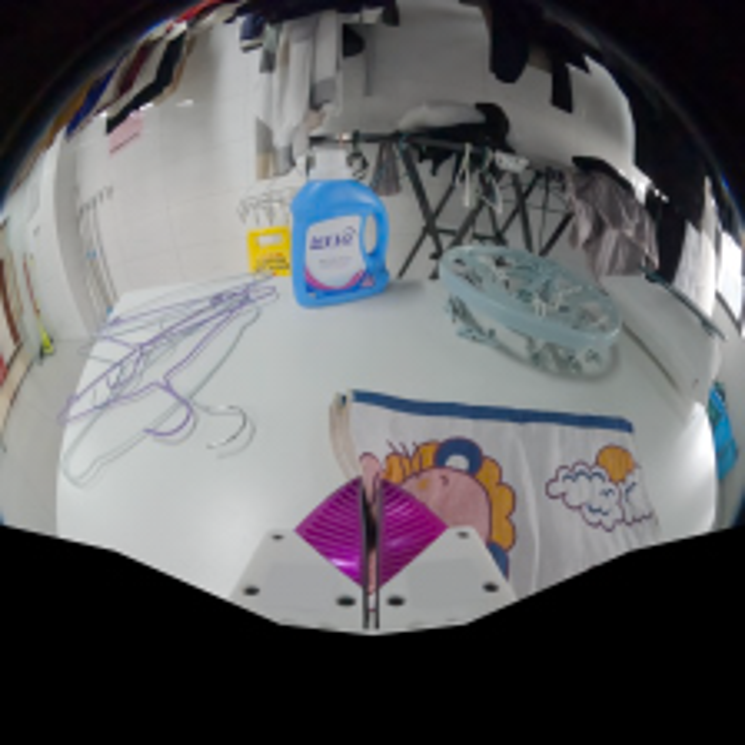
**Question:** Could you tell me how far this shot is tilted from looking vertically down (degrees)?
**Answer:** about 48°

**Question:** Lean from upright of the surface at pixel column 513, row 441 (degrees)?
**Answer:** about 88°

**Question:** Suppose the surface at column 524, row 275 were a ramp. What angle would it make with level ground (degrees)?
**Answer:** about 9°

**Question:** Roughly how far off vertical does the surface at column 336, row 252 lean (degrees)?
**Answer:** about 2°

